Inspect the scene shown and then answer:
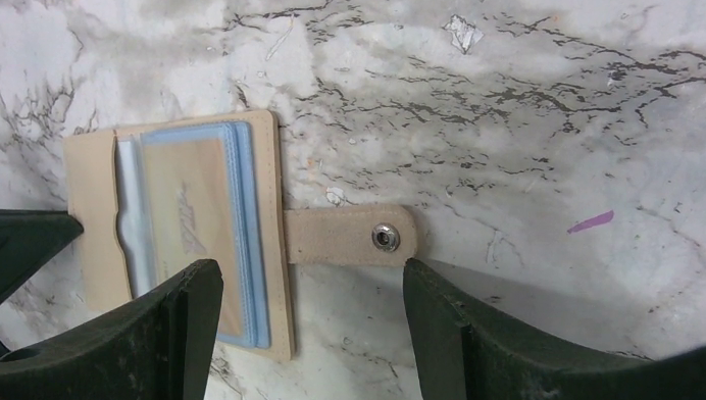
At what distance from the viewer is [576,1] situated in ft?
0.394

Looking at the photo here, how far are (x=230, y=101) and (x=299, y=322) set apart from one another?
0.319 feet

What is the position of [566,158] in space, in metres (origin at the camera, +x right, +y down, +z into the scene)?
(0.059, -0.011, 0.126)

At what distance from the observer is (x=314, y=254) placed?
0.566ft

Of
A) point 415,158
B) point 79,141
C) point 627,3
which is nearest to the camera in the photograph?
point 627,3

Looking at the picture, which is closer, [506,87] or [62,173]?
[506,87]

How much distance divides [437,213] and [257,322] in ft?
0.302

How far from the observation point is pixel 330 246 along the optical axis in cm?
16.9

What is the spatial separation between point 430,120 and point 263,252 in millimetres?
85

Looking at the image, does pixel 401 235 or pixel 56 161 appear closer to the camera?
pixel 401 235

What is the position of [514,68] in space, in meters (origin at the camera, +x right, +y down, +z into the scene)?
(0.046, -0.037, 0.129)

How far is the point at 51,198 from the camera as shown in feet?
0.893

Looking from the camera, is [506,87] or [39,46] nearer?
[506,87]

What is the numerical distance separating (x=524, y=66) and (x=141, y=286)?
0.201 m

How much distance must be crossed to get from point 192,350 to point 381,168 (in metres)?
0.083

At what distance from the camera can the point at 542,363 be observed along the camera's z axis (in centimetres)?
6.4

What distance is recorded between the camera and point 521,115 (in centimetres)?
13.0

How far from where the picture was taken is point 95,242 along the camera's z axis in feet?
0.796

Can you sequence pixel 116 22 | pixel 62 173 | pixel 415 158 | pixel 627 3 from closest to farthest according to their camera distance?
pixel 627 3, pixel 415 158, pixel 116 22, pixel 62 173

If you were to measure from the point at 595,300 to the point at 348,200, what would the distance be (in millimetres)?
83

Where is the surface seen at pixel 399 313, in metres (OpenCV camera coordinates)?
(0.016, 0.041, 0.158)

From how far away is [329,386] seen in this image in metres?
0.178

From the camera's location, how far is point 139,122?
216mm
